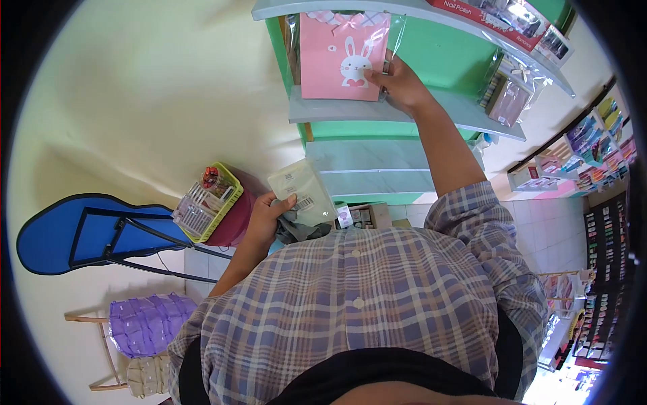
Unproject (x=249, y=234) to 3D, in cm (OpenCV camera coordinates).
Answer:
(-14.5, 4.7, 38.0)

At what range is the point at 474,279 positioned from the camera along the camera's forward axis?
165 millimetres

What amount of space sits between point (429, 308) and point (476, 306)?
4.7 cm

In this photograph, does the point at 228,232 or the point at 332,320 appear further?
the point at 228,232

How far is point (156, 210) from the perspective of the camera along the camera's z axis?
0.752 metres

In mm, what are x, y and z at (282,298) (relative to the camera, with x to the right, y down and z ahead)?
(-46, 96, 206)

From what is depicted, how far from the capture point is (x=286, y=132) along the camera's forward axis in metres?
0.588

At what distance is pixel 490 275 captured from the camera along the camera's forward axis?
6.72 inches

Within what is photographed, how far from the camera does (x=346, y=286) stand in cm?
21.4

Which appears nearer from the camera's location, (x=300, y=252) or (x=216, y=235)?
(x=300, y=252)

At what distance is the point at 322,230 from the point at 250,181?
468mm

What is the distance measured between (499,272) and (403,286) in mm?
117

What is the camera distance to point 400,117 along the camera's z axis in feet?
1.152

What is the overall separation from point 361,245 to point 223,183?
60.7 centimetres

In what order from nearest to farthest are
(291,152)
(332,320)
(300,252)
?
1. (332,320)
2. (300,252)
3. (291,152)

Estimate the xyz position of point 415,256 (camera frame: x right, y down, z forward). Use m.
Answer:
(0.108, 0.056, 0.226)

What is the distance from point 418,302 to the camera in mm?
169

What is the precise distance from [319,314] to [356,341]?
0.052m

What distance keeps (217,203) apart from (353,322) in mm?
693

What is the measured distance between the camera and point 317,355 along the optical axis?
0.152 m

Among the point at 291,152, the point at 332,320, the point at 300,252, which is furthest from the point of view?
the point at 291,152

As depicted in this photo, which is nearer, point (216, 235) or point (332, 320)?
point (332, 320)

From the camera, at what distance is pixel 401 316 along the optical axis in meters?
0.168
